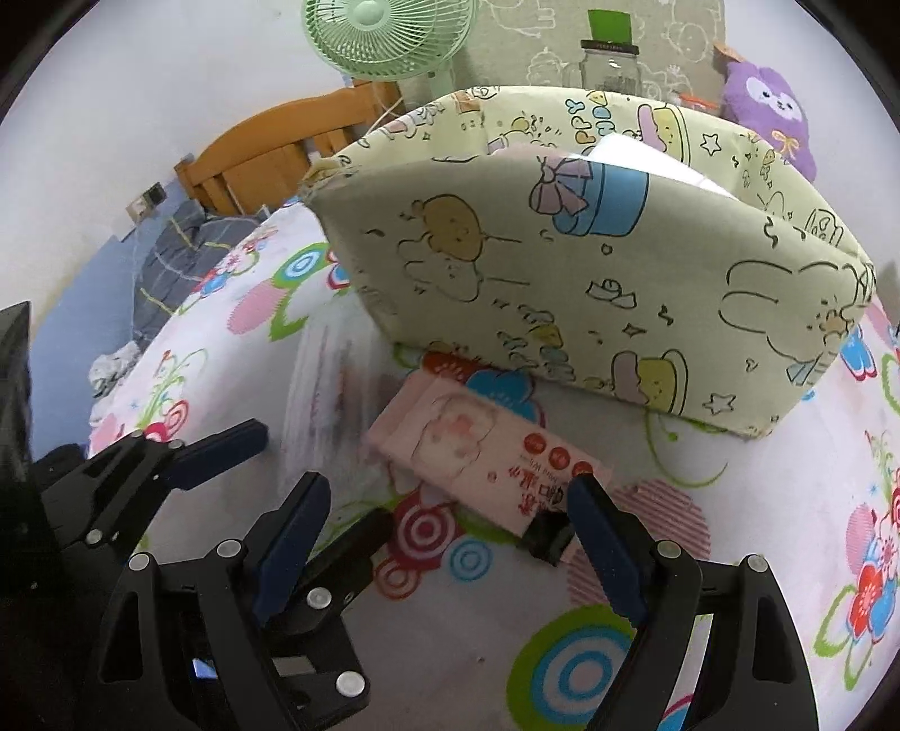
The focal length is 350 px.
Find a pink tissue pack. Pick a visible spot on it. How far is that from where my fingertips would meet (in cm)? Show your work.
Where the fingertips would meet: pixel (450, 481), depth ~ 12.9 cm
Pink tissue pack: pixel (484, 450), depth ~ 12.7 cm
Forward = object depth - fingertip depth = 12.7 - 12.9 = -0.2 cm
Right of the fingertips ~ 1.3 cm
Down from the fingertips ~ -1.2 cm
Distance = sqrt(forward**2 + right**2 + down**2) = sqrt((-0.2)**2 + 1.3**2 + (-1.2)**2) = 1.8 cm
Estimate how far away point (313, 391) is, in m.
0.175
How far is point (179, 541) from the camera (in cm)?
13.6
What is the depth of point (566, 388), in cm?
14.6
